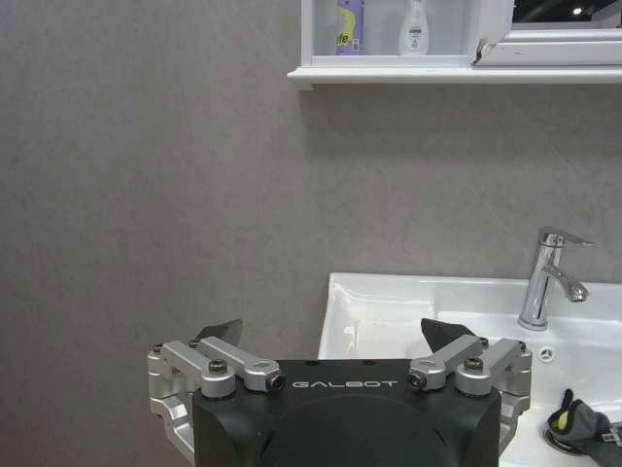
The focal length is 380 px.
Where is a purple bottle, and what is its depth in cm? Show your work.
Pixel: (351, 28)
Opposite edges: (338, 27), (363, 28)
Apparent span = sqrt((363 - 338)^2 + (28 - 27)^2) = 25 px
Actual span ≈ 4.2 cm
Distance from the camera = focal length * actual span / apparent span = 380 * 4.2 / 25 = 63.8 cm
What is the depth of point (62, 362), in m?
0.948
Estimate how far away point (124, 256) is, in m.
0.860
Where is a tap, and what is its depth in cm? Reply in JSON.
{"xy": [551, 238], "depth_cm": 66.3}
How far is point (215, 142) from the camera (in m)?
0.779
